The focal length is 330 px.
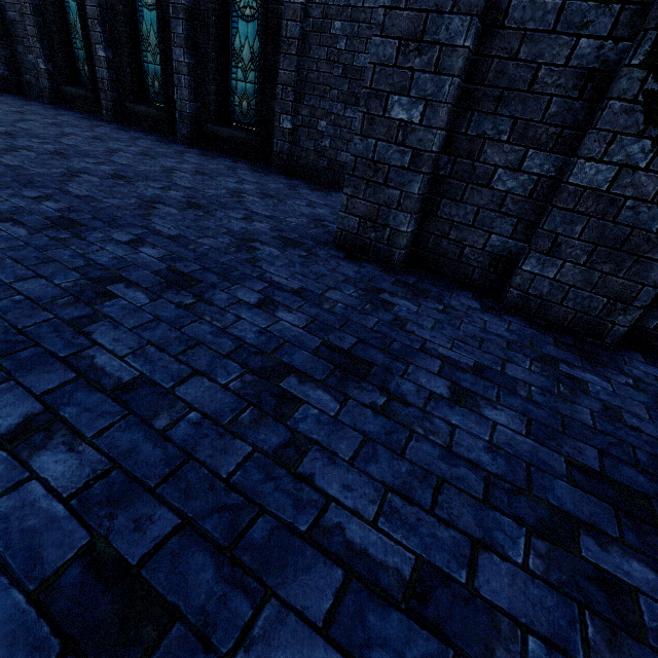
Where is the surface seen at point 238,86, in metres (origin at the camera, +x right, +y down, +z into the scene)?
(-2.11, -5.61, 7.62)

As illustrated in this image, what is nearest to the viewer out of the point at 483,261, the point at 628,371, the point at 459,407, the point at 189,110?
the point at 459,407

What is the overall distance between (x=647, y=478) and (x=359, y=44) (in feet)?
23.3

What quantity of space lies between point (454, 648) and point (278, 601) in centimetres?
56

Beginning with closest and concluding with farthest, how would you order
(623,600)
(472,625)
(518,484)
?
(472,625)
(623,600)
(518,484)

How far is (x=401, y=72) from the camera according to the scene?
9.36ft

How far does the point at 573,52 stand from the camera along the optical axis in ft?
8.25

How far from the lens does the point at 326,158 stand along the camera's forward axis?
683cm

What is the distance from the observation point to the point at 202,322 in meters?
2.16

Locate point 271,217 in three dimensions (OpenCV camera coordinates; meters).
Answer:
(-0.77, -1.50, 4.41)

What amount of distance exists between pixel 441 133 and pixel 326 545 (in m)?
3.24

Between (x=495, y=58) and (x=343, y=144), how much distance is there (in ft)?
13.8

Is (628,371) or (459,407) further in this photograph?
(628,371)

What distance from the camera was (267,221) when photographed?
423cm

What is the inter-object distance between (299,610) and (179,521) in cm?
49

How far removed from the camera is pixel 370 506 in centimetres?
133

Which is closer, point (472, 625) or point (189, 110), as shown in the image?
point (472, 625)

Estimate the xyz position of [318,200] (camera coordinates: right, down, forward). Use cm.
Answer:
(-19, -223, 573)

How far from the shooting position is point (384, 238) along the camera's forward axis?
352cm

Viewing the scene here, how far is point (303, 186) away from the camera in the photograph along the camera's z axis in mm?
6570

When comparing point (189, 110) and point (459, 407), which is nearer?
point (459, 407)

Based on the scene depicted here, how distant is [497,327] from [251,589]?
8.70ft

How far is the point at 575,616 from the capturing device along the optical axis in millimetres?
1132
